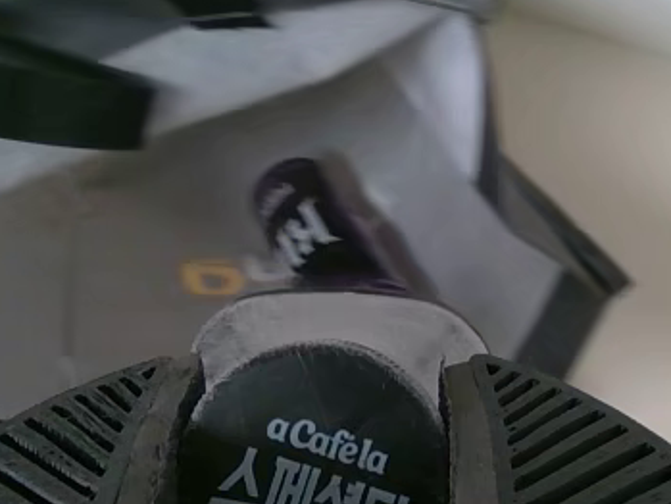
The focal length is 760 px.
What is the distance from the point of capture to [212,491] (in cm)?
9.8

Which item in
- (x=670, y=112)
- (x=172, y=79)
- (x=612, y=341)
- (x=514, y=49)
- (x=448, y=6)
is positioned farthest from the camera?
(x=514, y=49)

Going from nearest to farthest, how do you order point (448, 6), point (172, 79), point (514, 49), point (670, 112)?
point (448, 6)
point (172, 79)
point (670, 112)
point (514, 49)

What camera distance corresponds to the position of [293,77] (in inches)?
11.19

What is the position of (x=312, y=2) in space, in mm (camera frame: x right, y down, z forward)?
(-7, -80, 253)

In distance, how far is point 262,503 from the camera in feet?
0.318

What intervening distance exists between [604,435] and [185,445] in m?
0.054

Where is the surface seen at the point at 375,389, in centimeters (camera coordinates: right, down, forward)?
(0.5, 1.8, 9.8)

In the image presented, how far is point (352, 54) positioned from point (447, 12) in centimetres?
4.7

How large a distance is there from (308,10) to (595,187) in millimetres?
265

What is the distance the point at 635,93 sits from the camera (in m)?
0.485

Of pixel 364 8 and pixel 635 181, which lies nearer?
pixel 364 8

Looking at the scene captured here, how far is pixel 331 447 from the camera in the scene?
97 millimetres

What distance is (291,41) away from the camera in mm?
275

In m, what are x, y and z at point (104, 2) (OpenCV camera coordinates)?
(-0.073, -0.078, 0.252)

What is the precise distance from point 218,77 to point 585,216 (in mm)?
262

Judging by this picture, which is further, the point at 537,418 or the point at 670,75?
the point at 670,75

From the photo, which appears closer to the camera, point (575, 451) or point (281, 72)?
point (575, 451)

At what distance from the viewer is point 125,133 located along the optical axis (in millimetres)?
257

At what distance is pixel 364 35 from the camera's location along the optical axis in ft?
0.890

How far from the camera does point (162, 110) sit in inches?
10.86

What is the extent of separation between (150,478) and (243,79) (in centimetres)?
21.1
